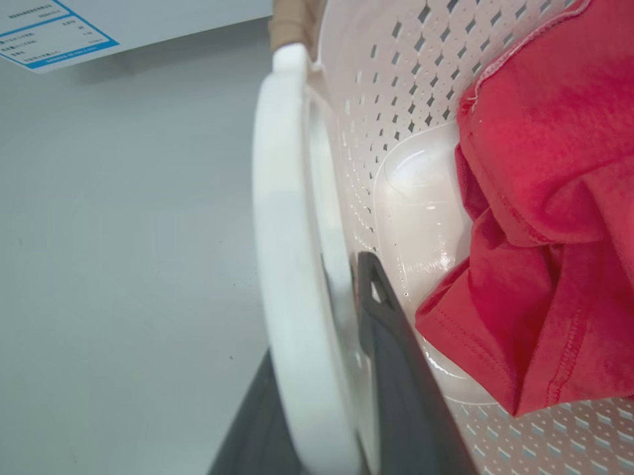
In this image, which is closer: pixel <109, 172> or pixel <520, 216>?
=> pixel <520, 216>
How far does the camera sit from pixel <177, 262>? Use cm.
=> approx. 25.3 cm
Where along the depth axis is pixel <430, 331>, counting from the camera? Use cm.
=> approx. 15.9 cm
Please tell me the depth of pixel <105, 455> as seen from the camera. Use cm.
=> approx. 25.3 cm
